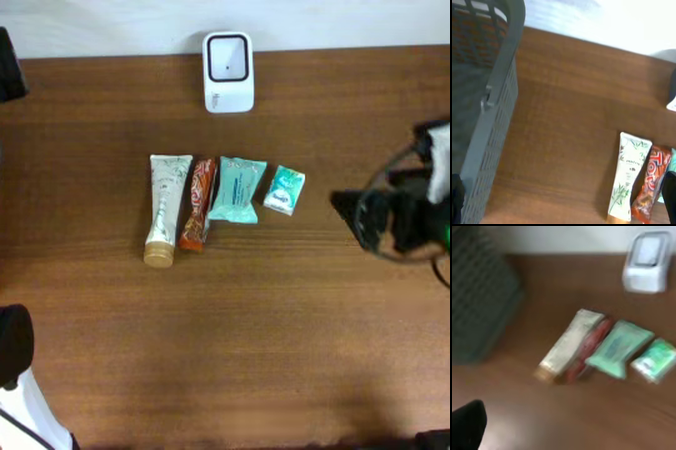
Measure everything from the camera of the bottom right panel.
### For alignment with the teal packet seen at <619, 347>, what lateral step should the arm take? A rough figure will do.
75 mm right.

### How far left/right must the TCP travel to sit in line with the tube seen at <569, 344>? A rough figure will do.
36 mm left.

### Does the TCP fall short of the tube seen at <569, 344> after 600 mm along its heading? Return a boolean.
False

### Along the direction of approach, how far does the teal packet seen at <619, 347> lie ahead of the tips? A rough figure will do.
312 mm.

